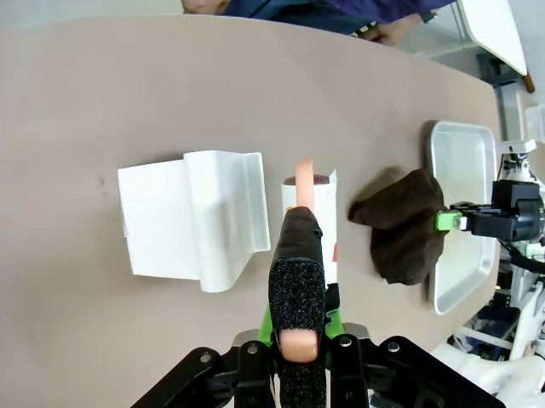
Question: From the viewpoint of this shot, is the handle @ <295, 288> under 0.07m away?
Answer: no

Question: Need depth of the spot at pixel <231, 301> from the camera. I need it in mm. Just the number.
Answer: 334

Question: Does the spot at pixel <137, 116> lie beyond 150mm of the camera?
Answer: yes

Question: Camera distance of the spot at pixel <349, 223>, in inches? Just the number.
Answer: 16.0

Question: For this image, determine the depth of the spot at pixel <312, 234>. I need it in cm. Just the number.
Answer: 12.9

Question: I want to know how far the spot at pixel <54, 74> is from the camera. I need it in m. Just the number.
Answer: 0.222

